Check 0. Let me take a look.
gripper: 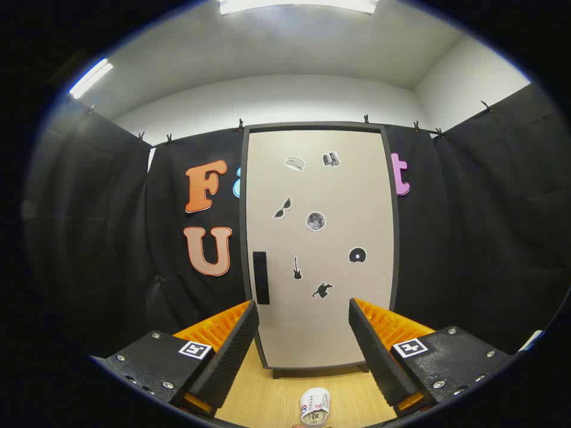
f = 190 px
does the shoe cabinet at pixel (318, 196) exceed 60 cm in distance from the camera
no
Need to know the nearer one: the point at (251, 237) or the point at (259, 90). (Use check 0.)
point at (251, 237)
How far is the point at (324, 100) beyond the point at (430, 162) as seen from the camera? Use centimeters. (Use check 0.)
23.3
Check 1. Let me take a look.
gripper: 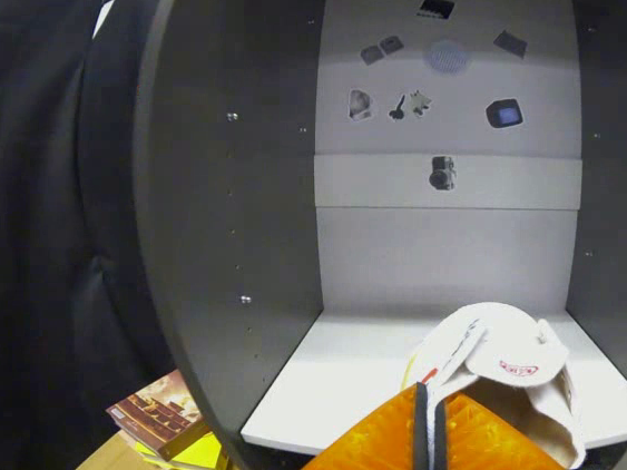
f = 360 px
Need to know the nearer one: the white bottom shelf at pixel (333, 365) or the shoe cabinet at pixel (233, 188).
shoe cabinet
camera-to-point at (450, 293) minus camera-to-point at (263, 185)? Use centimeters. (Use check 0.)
23.4
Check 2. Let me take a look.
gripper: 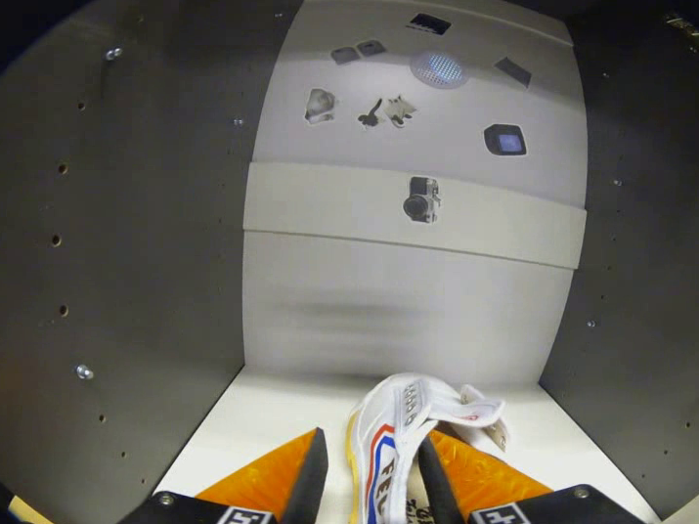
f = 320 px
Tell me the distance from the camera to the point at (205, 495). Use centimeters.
7.1
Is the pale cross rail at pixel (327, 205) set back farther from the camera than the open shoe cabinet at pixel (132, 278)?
yes
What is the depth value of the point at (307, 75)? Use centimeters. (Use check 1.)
40.9
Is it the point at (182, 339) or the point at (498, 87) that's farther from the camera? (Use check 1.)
point at (498, 87)
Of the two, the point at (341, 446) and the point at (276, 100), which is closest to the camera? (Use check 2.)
point at (341, 446)
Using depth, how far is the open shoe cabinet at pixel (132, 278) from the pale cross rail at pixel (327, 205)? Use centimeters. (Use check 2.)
18.9
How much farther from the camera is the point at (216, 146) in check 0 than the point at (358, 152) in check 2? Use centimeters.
77.1
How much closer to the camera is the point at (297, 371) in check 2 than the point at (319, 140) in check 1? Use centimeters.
14.6
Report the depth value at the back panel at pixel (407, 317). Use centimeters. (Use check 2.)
30.1
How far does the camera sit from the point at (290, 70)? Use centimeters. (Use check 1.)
35.9
